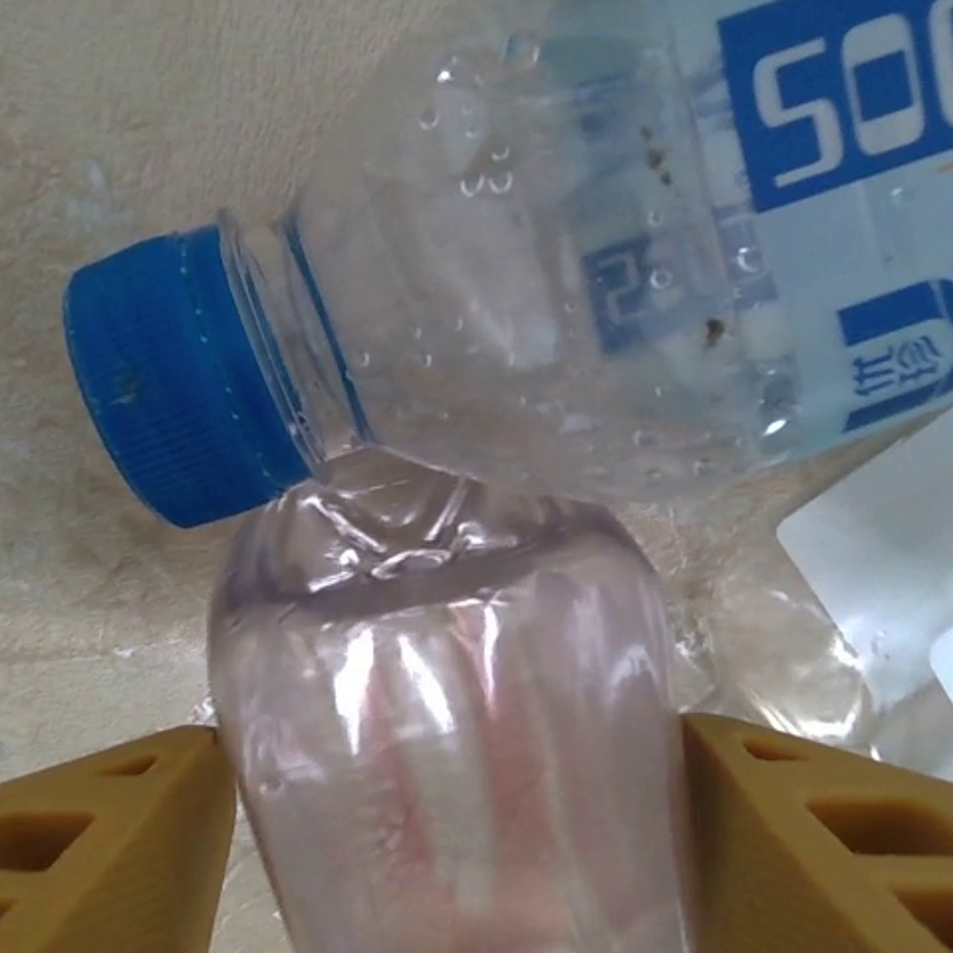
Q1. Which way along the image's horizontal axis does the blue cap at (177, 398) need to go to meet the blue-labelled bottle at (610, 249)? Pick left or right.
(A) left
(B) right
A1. (B)

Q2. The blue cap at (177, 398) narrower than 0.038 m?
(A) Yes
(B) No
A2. (A)

